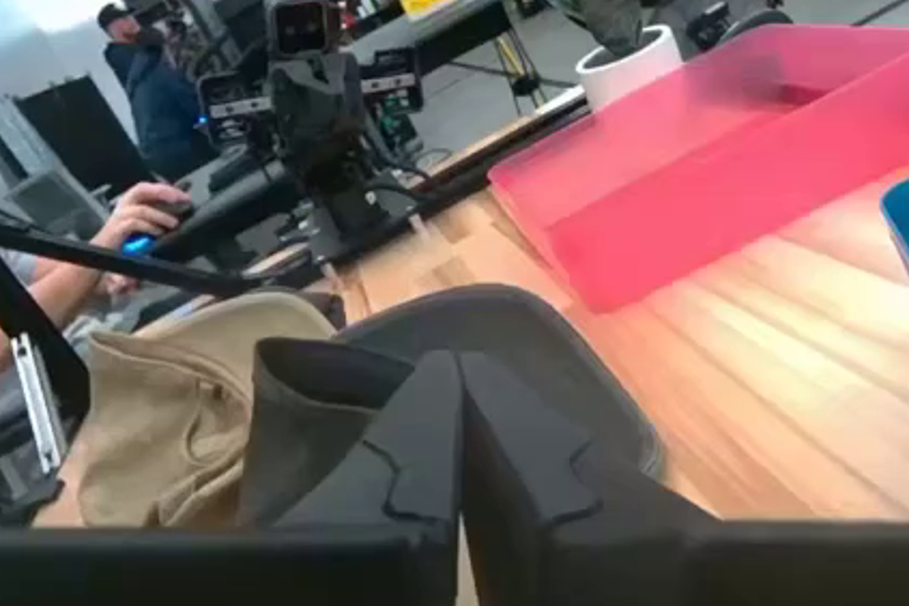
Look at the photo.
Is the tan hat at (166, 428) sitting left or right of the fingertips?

Left, as far as I can tell.

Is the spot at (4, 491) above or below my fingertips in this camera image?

The spot at (4, 491) appears below the fingertips in the camera image.

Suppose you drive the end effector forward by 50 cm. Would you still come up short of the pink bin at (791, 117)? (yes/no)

No

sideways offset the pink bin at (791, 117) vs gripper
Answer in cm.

22.6 cm to the right, more or less.

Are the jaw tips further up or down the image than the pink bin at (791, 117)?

In the image, the jaw tips appear further down.

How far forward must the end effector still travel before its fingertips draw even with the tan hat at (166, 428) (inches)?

Approximately 12.4 in.

